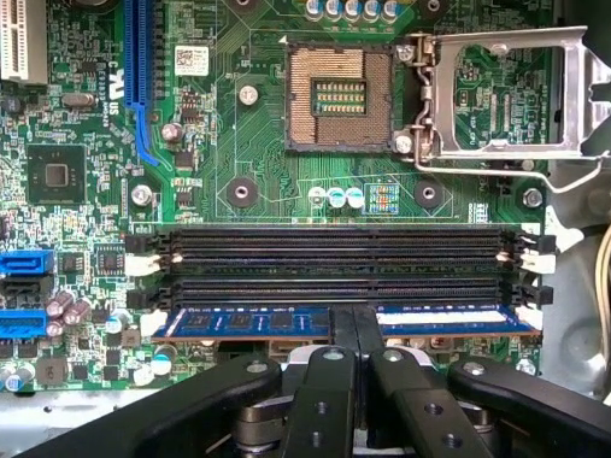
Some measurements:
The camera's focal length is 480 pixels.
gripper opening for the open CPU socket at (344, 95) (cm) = 4
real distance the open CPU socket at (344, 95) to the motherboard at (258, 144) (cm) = 4
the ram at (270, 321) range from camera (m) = 0.18
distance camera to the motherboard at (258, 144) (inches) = 7
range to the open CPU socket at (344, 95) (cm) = 19
